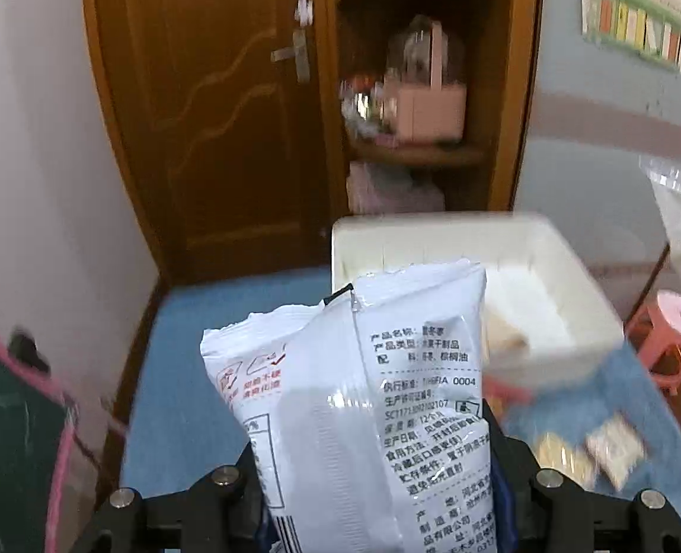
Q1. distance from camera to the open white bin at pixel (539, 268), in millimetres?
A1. Approx. 496 millimetres.

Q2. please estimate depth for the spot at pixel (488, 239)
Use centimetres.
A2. Approx. 50.3 centimetres.

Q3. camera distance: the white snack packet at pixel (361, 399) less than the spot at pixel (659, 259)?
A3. Yes.

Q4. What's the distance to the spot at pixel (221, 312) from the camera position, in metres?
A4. Approx. 0.508 metres.

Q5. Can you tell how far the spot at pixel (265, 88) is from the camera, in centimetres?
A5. Approx. 117.9 centimetres.

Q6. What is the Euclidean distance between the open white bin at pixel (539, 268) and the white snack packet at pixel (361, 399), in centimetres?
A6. Approx. 52.0 centimetres.

